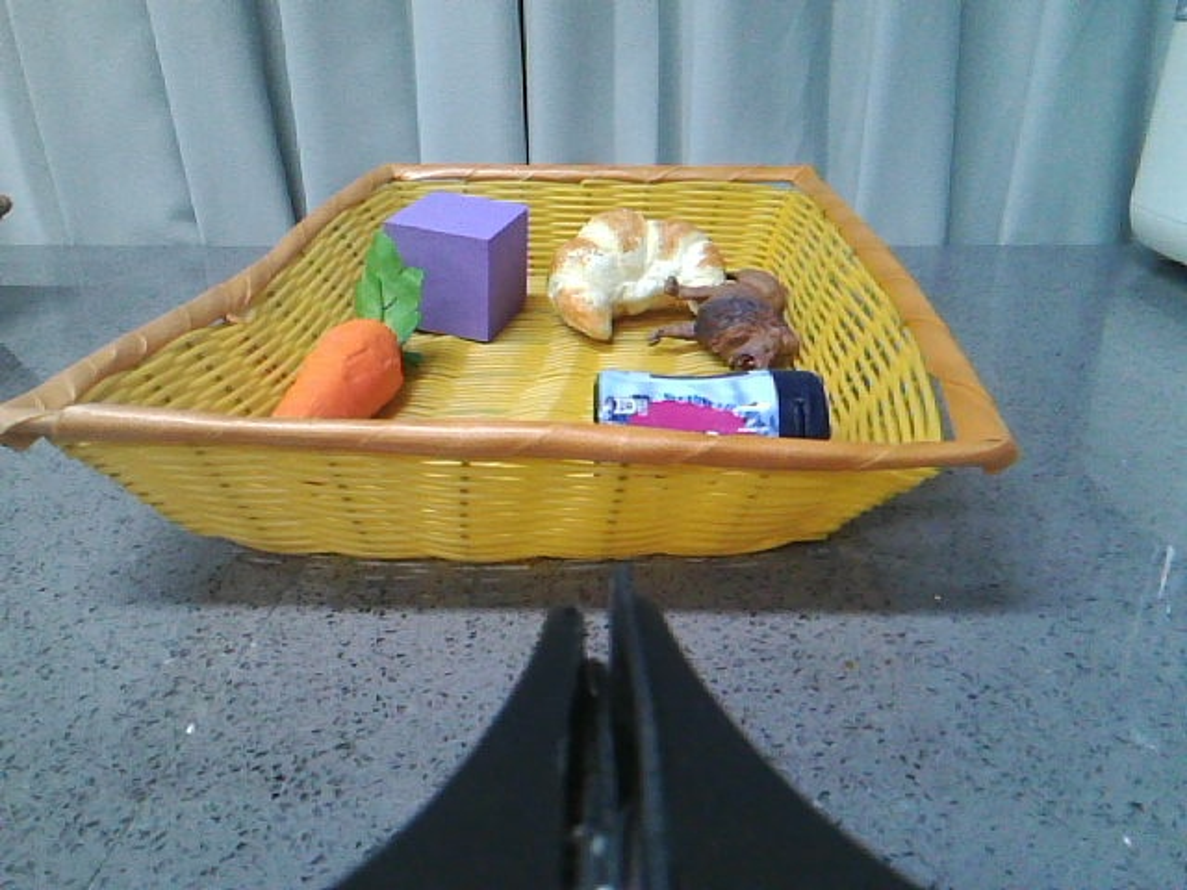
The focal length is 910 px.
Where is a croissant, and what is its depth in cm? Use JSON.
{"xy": [631, 266], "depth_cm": 49.7}
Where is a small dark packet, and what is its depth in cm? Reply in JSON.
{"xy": [714, 401], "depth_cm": 30.7}
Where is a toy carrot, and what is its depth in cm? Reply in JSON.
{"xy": [347, 364], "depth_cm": 38.3}
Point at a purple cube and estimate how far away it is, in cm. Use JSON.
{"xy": [459, 260], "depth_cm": 47.6}
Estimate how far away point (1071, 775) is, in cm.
22.3
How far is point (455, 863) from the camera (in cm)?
6.4
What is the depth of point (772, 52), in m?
0.68
